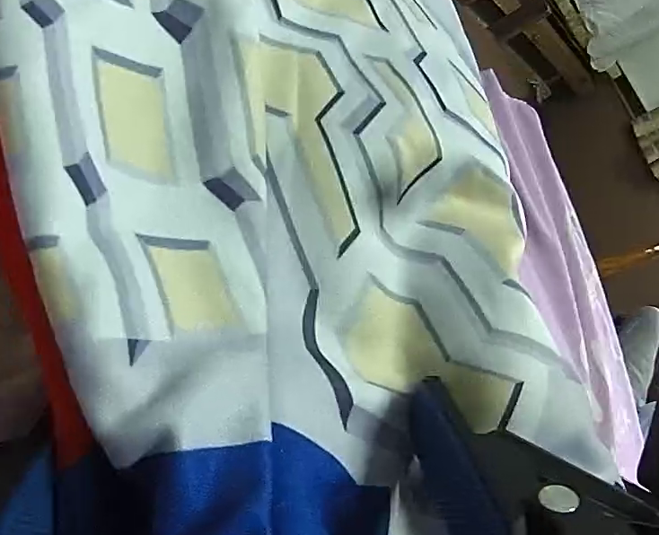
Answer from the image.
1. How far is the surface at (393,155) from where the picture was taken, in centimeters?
12.7 centimeters.
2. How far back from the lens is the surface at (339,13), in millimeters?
133 millimeters.
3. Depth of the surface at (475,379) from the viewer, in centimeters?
11.1 centimeters.
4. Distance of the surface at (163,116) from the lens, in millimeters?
101 millimeters.
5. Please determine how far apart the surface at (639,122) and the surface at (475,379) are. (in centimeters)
179.0 centimeters.
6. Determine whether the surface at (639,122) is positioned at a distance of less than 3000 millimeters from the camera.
Yes.
